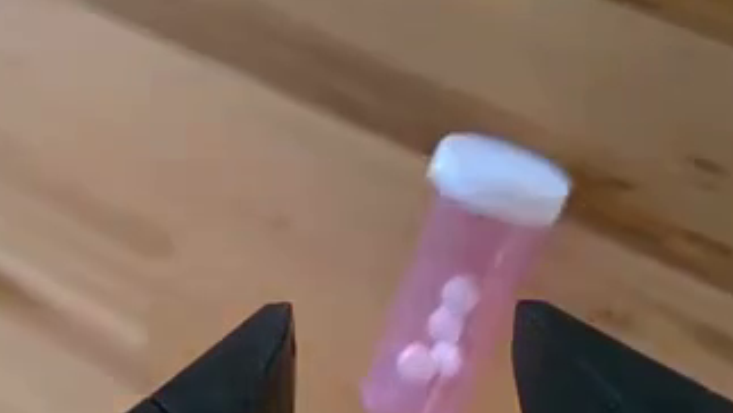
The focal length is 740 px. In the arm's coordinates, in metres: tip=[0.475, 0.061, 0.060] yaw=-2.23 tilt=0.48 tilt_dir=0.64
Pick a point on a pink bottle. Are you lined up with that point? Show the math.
Pink bottle: at (500, 184)
Where the gripper would land: (514, 235)
Error right in the image ≈ -0.002 m
Error up in the image ≈ 0.012 m
Image right, in the arm's axes = (cos(yaw), sin(yaw)) = (cos(-2.23), sin(-2.23)) = (-0.612, -0.790)
Image up, in the arm's axes = (-sin(yaw), cos(yaw)) = (0.790, -0.612)
Move = error right × image right + error up × image up = -0.002 × (-0.612, -0.790) + 0.012 × (0.790, -0.612) = (0.011, -0.006) m
New position = tip + move = (0.475, 0.061) + (0.011, -0.006) = (0.486, 0.055) m
Distance to move = √(0.011² + (-0.006)²) = 0.013 m
Lined up (within 0.02 m)? 0.013 < 0.02, so yes
